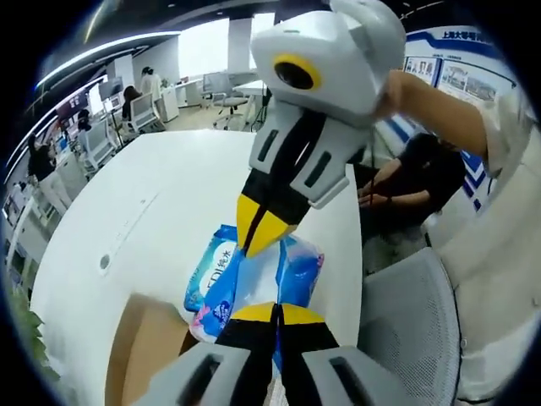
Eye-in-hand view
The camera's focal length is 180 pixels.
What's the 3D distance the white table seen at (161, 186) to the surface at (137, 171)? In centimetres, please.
Just about 21.3 cm.
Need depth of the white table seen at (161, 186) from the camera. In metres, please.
It's about 0.456 m away.
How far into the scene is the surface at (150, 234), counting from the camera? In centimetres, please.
About 35.0 cm from the camera.
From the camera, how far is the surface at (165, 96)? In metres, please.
It's 2.316 m away.
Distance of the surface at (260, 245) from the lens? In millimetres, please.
That's 135 mm.
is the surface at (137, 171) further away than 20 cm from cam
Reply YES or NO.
YES
